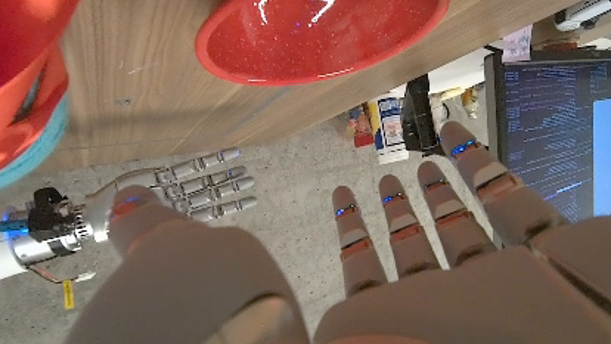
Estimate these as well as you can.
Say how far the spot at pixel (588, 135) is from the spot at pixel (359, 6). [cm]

~66.3 centimeters.

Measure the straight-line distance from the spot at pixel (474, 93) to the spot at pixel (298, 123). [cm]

~91.3 centimeters.

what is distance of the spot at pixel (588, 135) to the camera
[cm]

~62.9 centimeters.

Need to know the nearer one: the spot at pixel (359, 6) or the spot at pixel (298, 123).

The spot at pixel (359, 6).

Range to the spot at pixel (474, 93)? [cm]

~132.4 centimeters.

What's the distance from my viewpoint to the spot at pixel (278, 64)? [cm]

~27.9 centimeters.

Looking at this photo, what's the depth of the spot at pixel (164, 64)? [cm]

~34.8 centimeters.

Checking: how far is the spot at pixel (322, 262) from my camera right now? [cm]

~112.5 centimeters.

